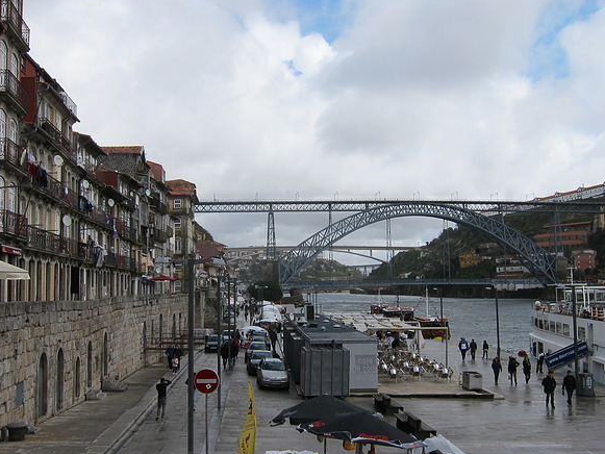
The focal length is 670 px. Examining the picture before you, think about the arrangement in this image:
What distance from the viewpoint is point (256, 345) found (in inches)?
1526

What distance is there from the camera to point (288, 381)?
25.3 m

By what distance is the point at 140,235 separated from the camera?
4541 cm

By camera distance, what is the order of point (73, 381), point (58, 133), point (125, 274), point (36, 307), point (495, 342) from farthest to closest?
point (495, 342), point (125, 274), point (58, 133), point (73, 381), point (36, 307)

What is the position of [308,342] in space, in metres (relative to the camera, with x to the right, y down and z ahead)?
(0.20, 3.80, 22.12)

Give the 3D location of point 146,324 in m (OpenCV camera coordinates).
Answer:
(-8.38, 5.22, 35.57)

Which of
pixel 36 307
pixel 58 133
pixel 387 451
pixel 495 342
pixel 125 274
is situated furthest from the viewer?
pixel 495 342

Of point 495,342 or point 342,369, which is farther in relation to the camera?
point 495,342

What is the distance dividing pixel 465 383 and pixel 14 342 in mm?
16196

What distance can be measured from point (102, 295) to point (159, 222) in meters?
18.8

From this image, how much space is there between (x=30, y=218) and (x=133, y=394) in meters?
7.64

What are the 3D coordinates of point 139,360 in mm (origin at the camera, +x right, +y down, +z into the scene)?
(-8336, 6822, 33756)

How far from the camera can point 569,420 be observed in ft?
64.6

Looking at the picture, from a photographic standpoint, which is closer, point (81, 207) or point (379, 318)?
point (81, 207)

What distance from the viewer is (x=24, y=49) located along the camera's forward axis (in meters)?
22.9

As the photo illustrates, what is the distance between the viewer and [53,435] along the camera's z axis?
1579 centimetres

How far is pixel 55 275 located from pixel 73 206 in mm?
3460

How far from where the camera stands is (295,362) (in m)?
25.7

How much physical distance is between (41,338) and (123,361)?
1237 centimetres

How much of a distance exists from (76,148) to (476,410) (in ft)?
71.8

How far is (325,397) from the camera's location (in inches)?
441

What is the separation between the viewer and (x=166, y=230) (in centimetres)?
5570

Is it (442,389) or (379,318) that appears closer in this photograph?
(442,389)
